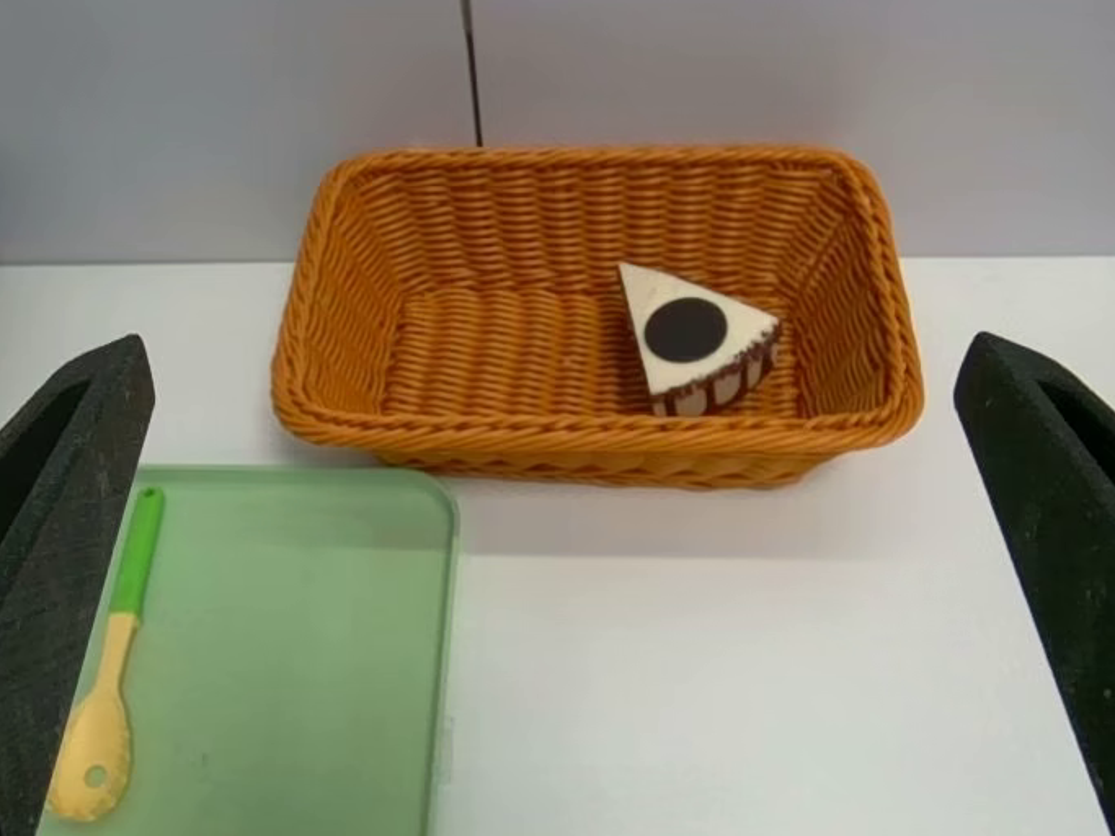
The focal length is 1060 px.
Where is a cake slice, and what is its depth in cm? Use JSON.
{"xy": [701, 332], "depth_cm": 52.4}
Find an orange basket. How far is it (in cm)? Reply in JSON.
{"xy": [454, 340], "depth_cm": 61.1}
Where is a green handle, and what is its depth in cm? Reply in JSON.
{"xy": [134, 593], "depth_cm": 52.2}
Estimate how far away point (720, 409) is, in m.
0.537
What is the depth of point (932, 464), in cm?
54.4
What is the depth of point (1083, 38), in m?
0.509
